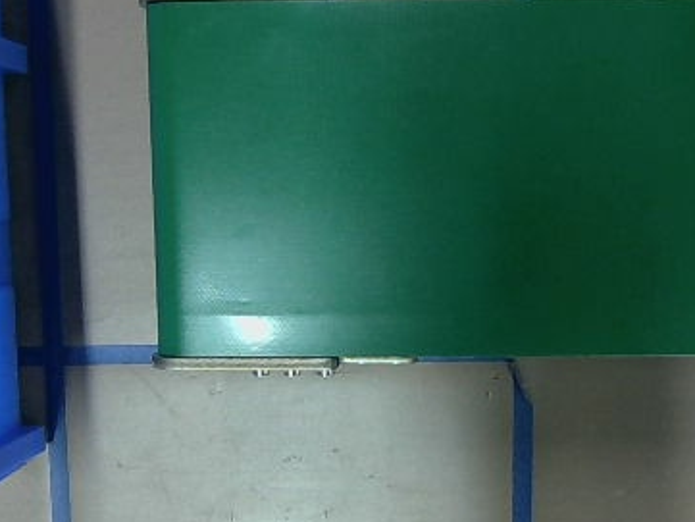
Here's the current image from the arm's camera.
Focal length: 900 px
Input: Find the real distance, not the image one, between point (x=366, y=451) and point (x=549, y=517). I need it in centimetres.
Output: 10.2 centimetres
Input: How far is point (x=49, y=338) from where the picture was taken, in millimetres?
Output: 487 millimetres
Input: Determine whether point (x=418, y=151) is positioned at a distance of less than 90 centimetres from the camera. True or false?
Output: true
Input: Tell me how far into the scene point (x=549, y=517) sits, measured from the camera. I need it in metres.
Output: 0.461 metres
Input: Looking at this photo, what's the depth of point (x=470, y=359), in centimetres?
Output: 45.8 centimetres
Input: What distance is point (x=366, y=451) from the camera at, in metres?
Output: 0.470 metres
